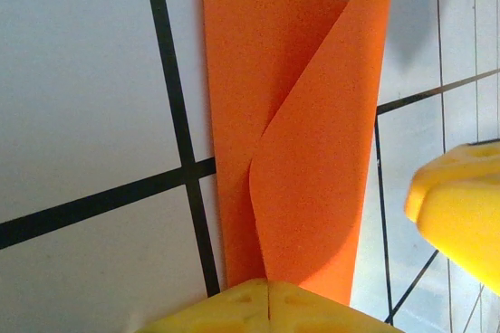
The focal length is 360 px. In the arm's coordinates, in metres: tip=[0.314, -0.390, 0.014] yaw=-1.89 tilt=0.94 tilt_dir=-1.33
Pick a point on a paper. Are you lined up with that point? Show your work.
Paper: pixel (293, 55)
Going straight down, the gripper lands at: (246, 293)
Offset right in the picture ≈ 0.016 m
Offset up in the picture ≈ 0.069 m
Picture right, in the arm's axes = (cos(yaw), sin(yaw)) = (cos(-1.89), sin(-1.89)) = (-0.314, -0.949)
Picture up, in the arm's axes = (-sin(yaw), cos(yaw)) = (0.949, -0.314)
Move = offset right × picture right + offset up × picture up = 0.016 × (-0.314, -0.949) + 0.069 × (0.949, -0.314) = (0.060, -0.037) m
Goal = tip + move = (0.314, -0.390) + (0.060, -0.037) = (0.374, -0.427) m
Distance to move = √(0.060² + (-0.037)²) = 0.070 m
Lined up (within 0.02 m)? 0.070 ≥ 0.02, so no
